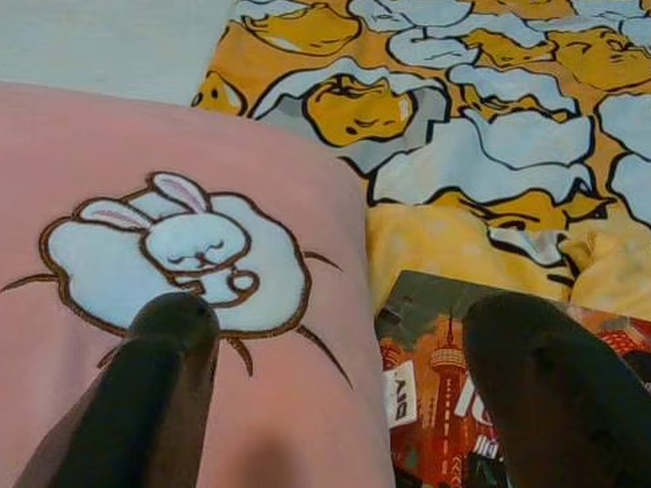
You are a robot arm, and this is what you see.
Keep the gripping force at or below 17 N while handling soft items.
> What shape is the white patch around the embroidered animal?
A rounded, wavy-edged cloud shape
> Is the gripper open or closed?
Open
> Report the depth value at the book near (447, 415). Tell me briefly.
From where the picture was taken, the book near (447, 415) is about 248mm away.
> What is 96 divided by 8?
12
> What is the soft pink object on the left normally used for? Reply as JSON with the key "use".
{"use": "resting or supporting the head or body"}
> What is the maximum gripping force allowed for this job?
17 N
